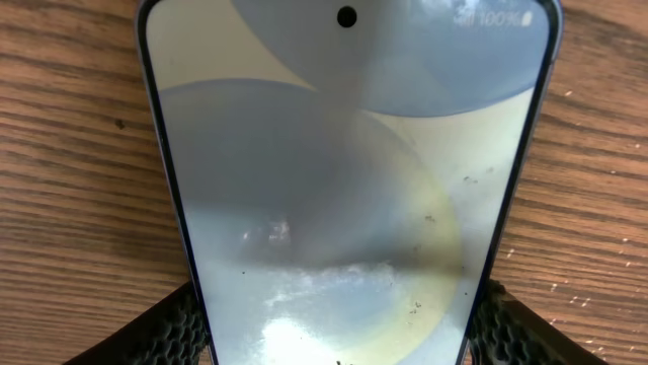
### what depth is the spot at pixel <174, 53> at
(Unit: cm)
6.1 cm.

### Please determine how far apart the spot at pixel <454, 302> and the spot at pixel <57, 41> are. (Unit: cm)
11.2 cm.

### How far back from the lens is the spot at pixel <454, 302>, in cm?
9.0 cm.

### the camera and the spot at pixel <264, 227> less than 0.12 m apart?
Yes.

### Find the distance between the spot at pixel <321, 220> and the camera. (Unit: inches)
3.0 in.

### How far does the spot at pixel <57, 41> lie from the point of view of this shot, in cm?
6.6 cm.

